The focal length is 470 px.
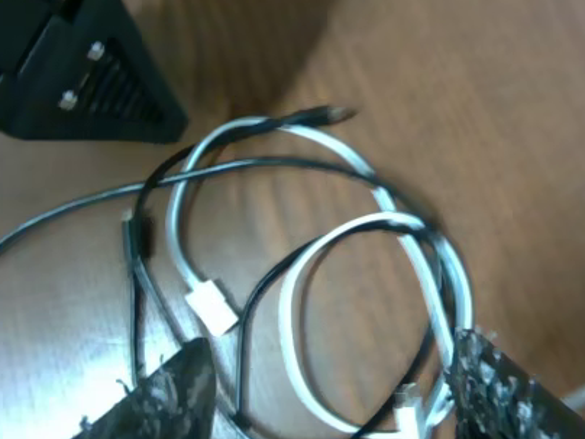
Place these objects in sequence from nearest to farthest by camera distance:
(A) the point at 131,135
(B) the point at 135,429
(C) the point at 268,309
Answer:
(B) the point at 135,429 → (A) the point at 131,135 → (C) the point at 268,309

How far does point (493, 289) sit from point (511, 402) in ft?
0.544

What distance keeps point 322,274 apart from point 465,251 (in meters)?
0.073

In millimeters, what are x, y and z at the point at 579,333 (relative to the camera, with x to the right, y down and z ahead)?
(134, 54, 210)

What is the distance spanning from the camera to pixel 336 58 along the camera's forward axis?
264 millimetres

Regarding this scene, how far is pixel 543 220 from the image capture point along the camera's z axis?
22.4 cm

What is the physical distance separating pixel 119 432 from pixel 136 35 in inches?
6.65

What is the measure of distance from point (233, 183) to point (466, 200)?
124 millimetres

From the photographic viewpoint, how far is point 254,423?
0.232m

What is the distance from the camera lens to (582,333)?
210 mm

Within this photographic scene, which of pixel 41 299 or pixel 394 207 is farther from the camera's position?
pixel 41 299

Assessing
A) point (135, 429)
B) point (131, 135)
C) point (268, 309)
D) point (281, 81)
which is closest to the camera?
point (135, 429)

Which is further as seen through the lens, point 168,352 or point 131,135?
point 168,352

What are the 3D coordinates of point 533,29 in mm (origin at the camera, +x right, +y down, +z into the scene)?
(132, -104, 246)

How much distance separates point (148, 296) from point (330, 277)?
98 millimetres

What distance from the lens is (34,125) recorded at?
181 mm

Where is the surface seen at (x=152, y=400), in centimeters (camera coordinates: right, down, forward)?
(-2.2, 2.9, 7.7)

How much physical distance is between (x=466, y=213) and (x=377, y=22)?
121 mm

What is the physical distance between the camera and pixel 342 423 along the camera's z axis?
22.3cm

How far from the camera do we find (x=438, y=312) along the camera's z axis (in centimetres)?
22.5

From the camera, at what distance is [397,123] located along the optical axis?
0.817ft

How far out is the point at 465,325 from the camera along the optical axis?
22.1cm
